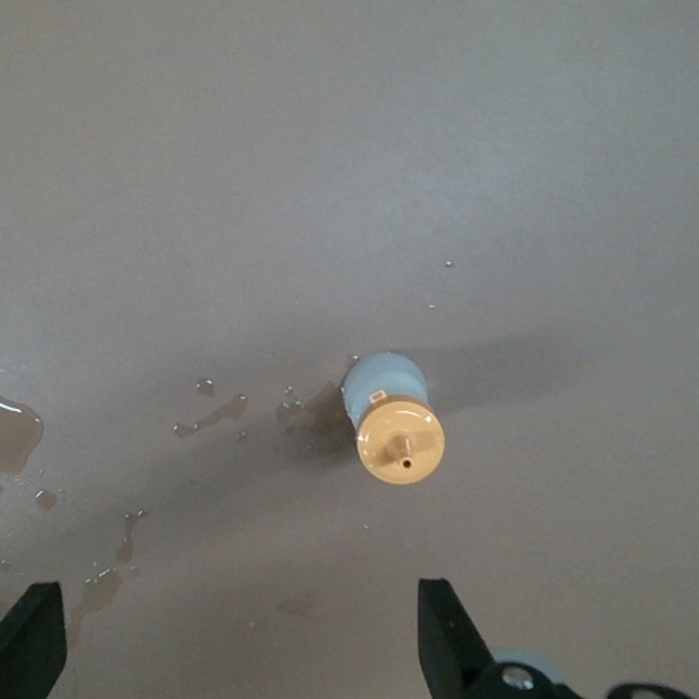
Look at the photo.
How far should the hand move laterally to line up with the sauce bottle at <392, 413> (inches)? Tell me briefly.
About 3.2 inches to the right.
How far is the sauce bottle at <392, 413> in front of your fingers, counting only the direction they point (inches)? Tell me briefly.
8.1 inches more.
